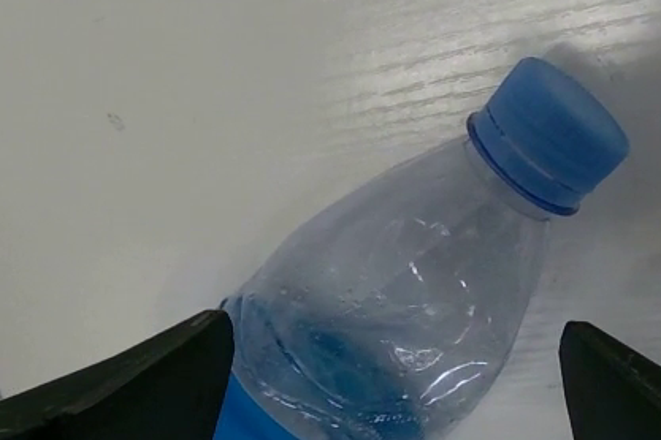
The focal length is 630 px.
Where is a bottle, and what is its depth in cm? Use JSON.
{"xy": [378, 323], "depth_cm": 17.2}
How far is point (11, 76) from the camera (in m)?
0.24
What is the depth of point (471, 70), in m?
0.17
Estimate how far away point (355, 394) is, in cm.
18.1
